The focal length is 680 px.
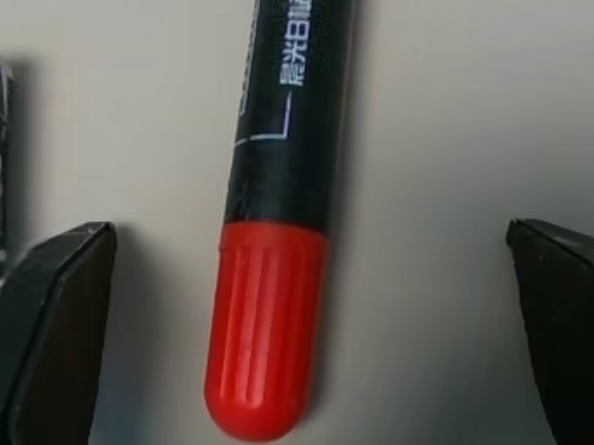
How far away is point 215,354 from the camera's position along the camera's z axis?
101 millimetres

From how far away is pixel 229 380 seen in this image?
0.099 m

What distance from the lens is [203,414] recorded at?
0.353 feet

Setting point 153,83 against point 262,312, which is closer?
point 262,312

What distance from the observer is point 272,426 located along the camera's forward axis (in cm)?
9.9

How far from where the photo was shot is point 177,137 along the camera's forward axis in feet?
0.391

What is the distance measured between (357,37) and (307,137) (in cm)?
3.0

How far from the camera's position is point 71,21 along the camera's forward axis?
125 mm

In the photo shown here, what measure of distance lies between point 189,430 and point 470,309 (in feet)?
0.160

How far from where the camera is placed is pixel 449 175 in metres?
0.117

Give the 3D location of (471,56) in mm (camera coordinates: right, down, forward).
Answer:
(31, -30, 123)

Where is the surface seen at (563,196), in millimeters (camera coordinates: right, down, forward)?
(45, -4, 117)

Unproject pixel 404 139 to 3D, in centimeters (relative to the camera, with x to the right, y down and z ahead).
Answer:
(1.8, -1.4, 11.9)

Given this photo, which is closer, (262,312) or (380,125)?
(262,312)

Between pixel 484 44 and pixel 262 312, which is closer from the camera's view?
pixel 262 312

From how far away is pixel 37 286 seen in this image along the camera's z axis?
9.2 cm

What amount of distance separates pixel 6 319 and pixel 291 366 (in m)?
0.040

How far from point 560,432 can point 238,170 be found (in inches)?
2.37

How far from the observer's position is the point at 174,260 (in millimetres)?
114

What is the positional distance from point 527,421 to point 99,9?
10.3 cm

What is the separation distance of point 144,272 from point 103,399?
0.021 m
